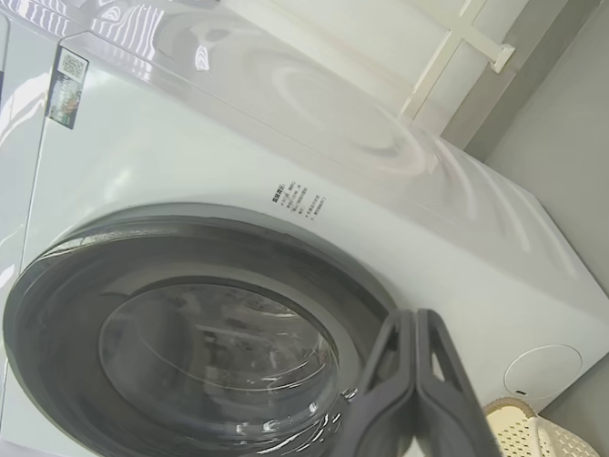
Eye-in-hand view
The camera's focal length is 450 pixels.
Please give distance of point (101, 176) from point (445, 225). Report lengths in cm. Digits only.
36.3
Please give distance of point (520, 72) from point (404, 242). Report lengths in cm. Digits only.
89.4
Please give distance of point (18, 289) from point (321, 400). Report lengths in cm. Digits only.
37.3
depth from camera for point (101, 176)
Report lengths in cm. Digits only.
49.0
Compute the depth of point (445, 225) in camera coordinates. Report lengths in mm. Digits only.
523
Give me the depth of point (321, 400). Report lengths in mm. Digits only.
623
